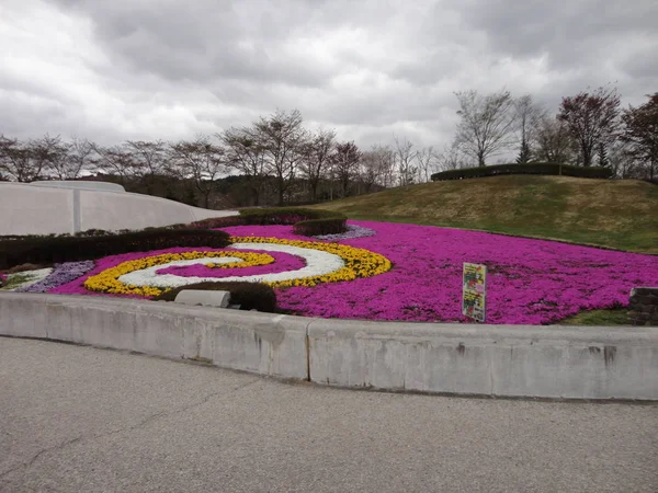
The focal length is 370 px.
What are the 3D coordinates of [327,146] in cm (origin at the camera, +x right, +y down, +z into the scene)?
(-23, -1400, 5159)

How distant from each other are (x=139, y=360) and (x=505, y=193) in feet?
111

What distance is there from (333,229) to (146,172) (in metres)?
41.3

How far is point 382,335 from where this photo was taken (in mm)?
3418

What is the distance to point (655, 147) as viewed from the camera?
38.0m

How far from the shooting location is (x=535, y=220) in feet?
81.6

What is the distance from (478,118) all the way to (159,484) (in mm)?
57686

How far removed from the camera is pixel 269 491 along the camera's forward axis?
210cm

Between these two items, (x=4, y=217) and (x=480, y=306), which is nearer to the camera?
(x=480, y=306)

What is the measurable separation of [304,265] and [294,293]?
8.57ft

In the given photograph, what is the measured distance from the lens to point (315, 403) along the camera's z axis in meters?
3.16

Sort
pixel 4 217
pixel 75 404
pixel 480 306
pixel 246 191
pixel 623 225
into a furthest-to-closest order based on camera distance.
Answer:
1. pixel 246 191
2. pixel 623 225
3. pixel 4 217
4. pixel 480 306
5. pixel 75 404

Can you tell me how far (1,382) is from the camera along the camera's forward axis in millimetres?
3678

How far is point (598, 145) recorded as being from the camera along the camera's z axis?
49.4 meters

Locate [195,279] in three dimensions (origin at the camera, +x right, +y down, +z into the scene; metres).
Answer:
(-2.76, 0.69, 7.66)

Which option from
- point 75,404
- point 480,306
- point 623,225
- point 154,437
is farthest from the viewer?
point 623,225

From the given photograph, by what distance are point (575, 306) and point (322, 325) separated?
426 cm

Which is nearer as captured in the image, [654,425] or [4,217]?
[654,425]

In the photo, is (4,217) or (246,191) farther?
(246,191)

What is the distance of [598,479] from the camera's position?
83.5 inches

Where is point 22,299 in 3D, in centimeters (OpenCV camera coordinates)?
(-435, 75, 524)

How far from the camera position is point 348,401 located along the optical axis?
3186mm

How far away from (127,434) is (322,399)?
4.98 ft
